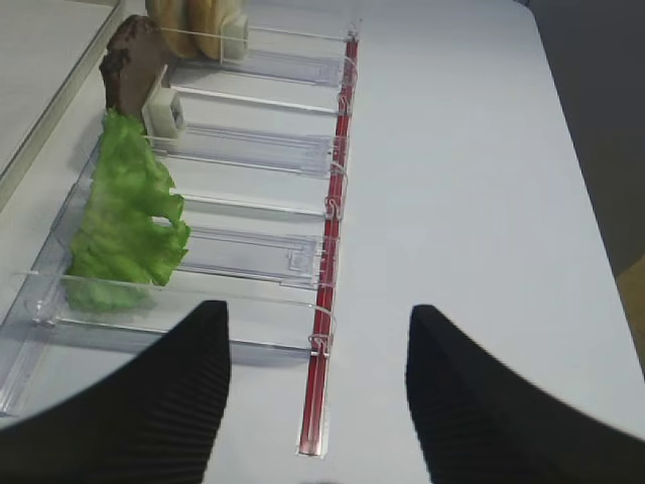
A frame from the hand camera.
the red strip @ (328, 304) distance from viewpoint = 0.320 m
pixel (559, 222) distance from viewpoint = 0.381 m
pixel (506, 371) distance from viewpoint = 0.088 m
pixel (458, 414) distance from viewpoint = 0.086 m
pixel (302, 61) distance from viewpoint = 0.474 m
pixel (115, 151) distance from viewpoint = 0.266 m
